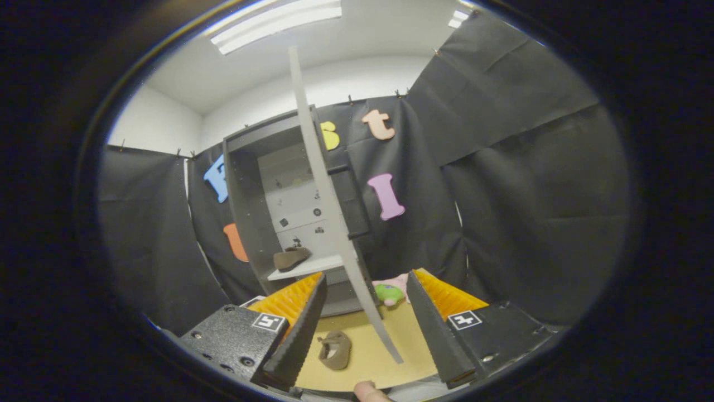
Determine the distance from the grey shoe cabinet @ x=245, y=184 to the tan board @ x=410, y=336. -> 883 millimetres
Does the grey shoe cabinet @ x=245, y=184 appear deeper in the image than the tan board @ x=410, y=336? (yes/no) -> yes
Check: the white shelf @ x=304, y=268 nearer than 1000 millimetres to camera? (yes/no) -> yes
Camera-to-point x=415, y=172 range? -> 1060 millimetres
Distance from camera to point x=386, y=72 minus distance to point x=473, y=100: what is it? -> 683 millimetres
